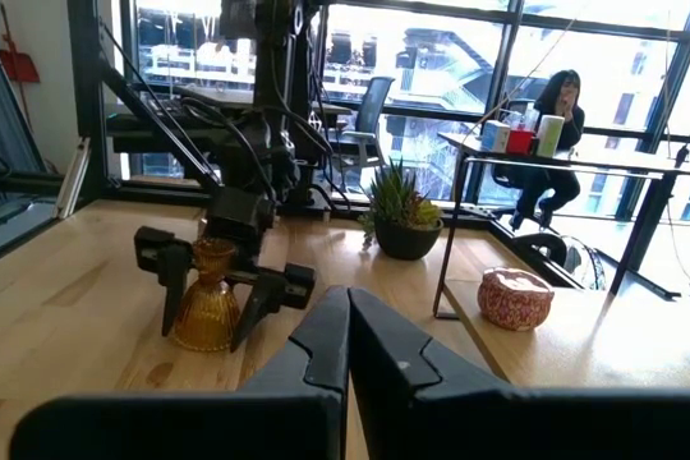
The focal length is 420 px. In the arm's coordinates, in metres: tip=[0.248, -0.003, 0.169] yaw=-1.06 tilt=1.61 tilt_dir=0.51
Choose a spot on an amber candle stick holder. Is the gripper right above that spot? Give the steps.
Amber candle stick holder: at (210, 312)
Going straight down, the gripper lands: below the picture
Error right in the picture ≈ -0.092 m
Error up in the picture ≈ 0.242 m
Picture right, in the arm's axes = (cos(yaw), sin(yaw)) = (cos(-1.06), sin(-1.06)) = (0.489, -0.872)
Picture up, in the arm's axes = (-sin(yaw), cos(yaw)) = (0.872, 0.489)
Move = error right * picture right + error up * picture up = -0.092 * (0.489, -0.872) + 0.242 * (0.872, 0.489) = (0.166, 0.199) m
New position = tip + move = (0.248, -0.003) + (0.166, 0.199) = (0.414, 0.196) m
Distance to move = sqrt(0.166^2 + 0.199^2) = 0.259 m
Lined up (within 0.02 m)? 0.259 >= 0.02, so no
